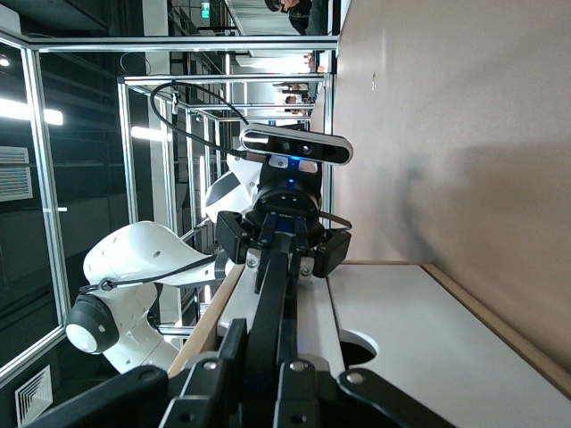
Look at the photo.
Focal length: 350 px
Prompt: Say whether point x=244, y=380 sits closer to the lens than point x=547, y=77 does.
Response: yes

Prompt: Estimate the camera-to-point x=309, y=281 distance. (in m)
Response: 0.299m

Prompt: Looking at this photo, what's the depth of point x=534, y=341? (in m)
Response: 0.200m

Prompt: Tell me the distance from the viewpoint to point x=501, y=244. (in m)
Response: 0.233m

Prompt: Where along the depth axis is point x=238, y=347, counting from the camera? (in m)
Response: 0.135m

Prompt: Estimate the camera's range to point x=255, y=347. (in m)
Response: 0.139m

